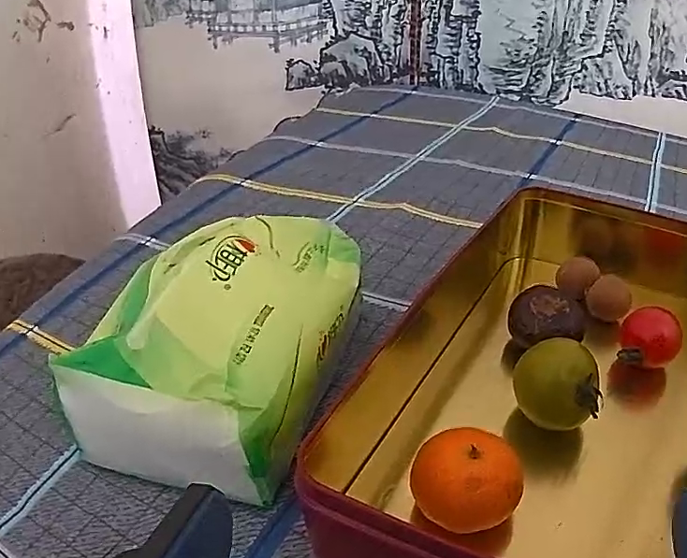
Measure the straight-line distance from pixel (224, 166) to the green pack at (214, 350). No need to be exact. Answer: ~34 cm
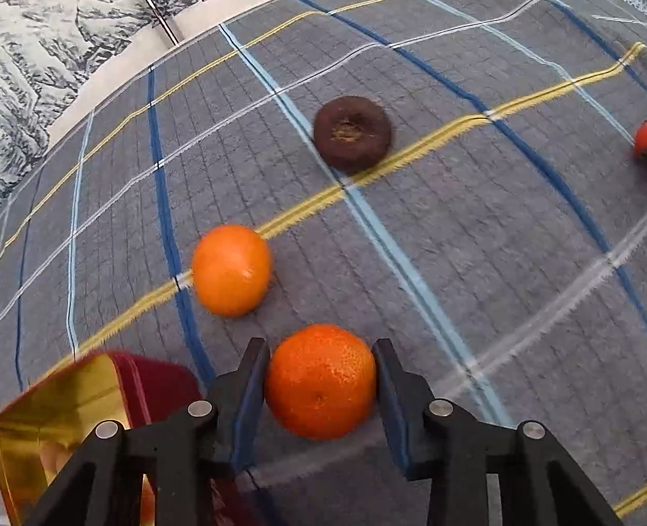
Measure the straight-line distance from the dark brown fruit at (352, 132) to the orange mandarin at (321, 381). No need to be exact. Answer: ~11 cm
